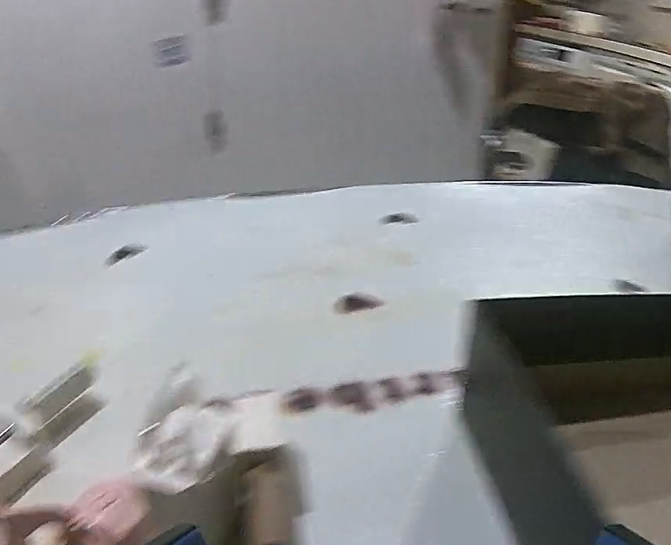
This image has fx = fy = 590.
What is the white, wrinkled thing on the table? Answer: A crumpled piece of plastic or paper
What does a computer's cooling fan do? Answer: It moves air through the computer to carry heat away from its parts.
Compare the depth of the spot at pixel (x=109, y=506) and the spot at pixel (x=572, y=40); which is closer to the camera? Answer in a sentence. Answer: Measured from the camera, the closer of the spot at pixel (x=109, y=506) and the spot at pixel (x=572, y=40) is the spot at pixel (x=109, y=506).
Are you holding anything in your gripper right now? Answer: No, nothing can be seen held in my gripper.
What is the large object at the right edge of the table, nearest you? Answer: A dark grey open box
